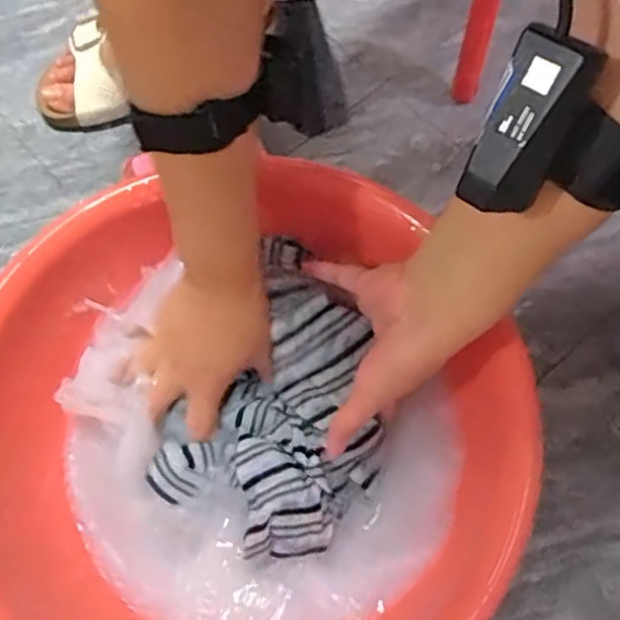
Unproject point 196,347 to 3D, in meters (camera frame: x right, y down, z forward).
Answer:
(-0.082, 0.027, 0.469)

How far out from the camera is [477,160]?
26.8 centimetres

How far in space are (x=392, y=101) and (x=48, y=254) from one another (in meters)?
0.374

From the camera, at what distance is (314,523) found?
444mm

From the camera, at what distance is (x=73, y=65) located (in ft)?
2.118

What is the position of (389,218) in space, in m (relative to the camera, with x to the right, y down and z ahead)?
(0.056, -0.064, 0.461)

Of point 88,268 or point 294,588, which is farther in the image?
point 88,268

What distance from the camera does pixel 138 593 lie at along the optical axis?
0.438 metres

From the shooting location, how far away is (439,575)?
1.302 feet

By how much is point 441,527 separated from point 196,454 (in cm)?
17.7

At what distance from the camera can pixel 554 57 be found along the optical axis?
9.61 inches

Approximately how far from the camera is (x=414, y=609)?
39.4cm

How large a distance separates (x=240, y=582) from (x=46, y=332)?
0.733ft

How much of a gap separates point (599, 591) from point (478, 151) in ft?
1.186

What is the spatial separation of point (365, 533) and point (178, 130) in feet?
0.949

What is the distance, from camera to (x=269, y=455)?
1.489 ft

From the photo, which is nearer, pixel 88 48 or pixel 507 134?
pixel 507 134

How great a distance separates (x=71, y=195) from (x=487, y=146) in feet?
1.601

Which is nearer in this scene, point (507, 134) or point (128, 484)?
point (507, 134)

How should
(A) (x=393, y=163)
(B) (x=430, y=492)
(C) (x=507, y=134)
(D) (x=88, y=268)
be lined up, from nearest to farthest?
(C) (x=507, y=134), (B) (x=430, y=492), (D) (x=88, y=268), (A) (x=393, y=163)

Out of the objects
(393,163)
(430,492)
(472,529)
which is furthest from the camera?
(393,163)

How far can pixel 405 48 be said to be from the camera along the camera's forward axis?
67.5cm

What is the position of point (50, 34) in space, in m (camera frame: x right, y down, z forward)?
(-0.283, -0.300, 0.715)
